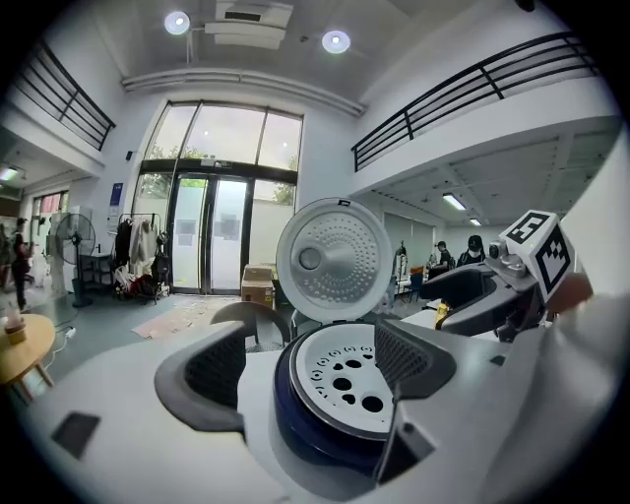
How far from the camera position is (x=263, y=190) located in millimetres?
3440

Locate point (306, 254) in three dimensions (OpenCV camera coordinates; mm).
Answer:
(-18, 9, 340)

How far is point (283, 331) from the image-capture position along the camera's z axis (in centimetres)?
115.8

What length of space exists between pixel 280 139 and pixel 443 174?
410.2 cm

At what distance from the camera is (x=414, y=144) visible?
1989mm

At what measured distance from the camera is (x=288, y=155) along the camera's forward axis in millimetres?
3599

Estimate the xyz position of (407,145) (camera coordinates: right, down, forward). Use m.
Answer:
(1.686, -1.923, 2.140)

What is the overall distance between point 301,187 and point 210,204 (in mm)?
2226

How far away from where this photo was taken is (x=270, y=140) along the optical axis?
3393mm

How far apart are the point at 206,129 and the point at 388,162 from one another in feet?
14.794

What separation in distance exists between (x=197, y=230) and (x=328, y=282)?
3795mm

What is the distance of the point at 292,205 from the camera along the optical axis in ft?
12.208

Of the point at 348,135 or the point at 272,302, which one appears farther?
the point at 348,135

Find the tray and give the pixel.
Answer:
(349, 379)

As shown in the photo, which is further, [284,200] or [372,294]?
[284,200]

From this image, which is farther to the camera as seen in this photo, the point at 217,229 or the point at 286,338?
the point at 217,229

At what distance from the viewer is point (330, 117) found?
372.8 cm

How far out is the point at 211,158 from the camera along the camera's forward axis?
284.2 cm
